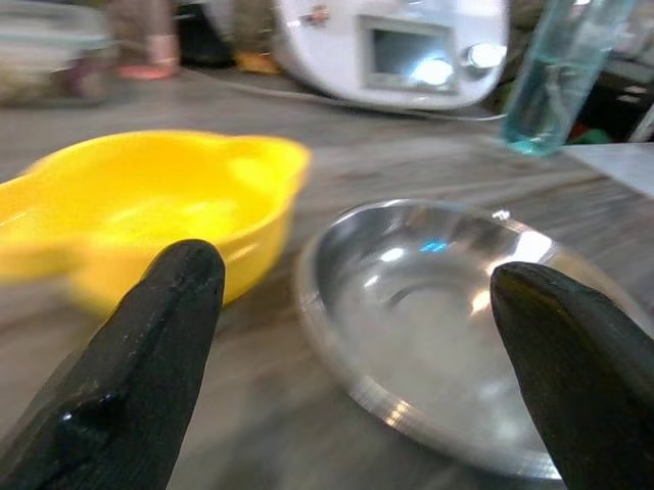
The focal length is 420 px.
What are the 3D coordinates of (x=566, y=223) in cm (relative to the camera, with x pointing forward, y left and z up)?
(31.6, -18.2, 1.5)

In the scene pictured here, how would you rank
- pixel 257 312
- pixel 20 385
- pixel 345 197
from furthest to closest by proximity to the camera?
pixel 345 197
pixel 257 312
pixel 20 385

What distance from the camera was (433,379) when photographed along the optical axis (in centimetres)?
17.5

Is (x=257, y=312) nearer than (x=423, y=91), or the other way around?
(x=257, y=312)

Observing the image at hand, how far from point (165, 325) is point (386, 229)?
0.558 feet

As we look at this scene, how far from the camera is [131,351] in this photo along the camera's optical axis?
61mm

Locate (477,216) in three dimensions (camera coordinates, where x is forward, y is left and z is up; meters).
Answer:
(0.237, -0.084, 0.015)

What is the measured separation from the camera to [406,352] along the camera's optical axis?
18.4 centimetres

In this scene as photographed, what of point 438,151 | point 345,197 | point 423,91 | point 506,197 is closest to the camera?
point 345,197

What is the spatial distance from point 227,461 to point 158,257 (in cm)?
8.4

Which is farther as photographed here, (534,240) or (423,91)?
(423,91)

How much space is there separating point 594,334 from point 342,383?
0.112 meters

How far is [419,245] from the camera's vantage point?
0.760ft

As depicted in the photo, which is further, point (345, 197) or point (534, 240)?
point (345, 197)

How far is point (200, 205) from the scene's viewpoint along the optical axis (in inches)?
8.42

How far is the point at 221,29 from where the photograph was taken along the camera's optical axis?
53.8 centimetres

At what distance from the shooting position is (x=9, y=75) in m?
0.321

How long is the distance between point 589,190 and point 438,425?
34.4 centimetres

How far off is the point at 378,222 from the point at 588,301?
151mm

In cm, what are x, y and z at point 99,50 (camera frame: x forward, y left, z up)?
(35.5, 19.9, 16.6)

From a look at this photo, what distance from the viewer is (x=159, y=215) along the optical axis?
0.676 ft

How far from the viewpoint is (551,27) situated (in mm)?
398

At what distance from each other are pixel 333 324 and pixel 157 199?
110 millimetres
